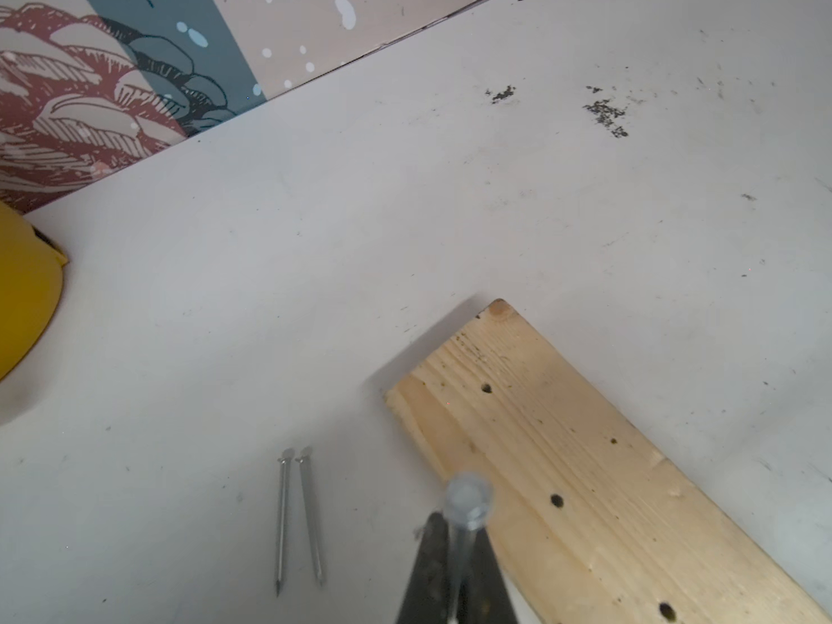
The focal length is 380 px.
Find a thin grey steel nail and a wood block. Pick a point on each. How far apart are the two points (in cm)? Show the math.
Thin grey steel nail: pixel (306, 454), depth ≈ 21.1 cm
Wood block: pixel (640, 573), depth ≈ 14.0 cm
Gap in the image plane ≈ 15.2 cm
Depth gap = 21.1 - 14.0 = 7.1 cm
Straight-line distance = √(gap in the image plane² + depth gap²) = √(15.2² + 7.1²) = 16.8 cm
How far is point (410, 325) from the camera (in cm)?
24.3
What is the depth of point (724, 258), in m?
0.245
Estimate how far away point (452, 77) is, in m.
0.364
